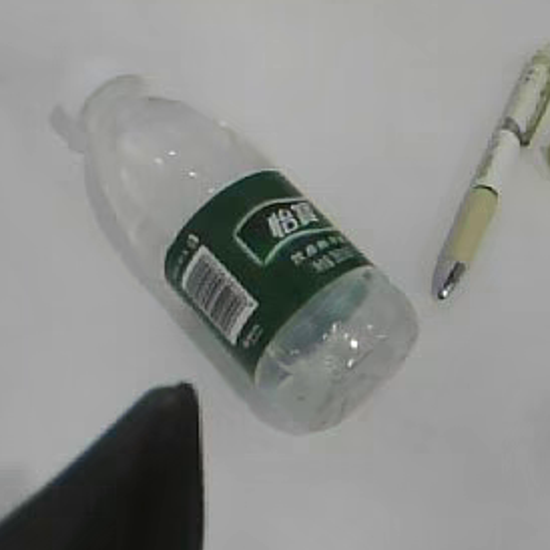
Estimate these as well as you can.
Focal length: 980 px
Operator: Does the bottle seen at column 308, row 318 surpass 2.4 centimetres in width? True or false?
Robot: True.
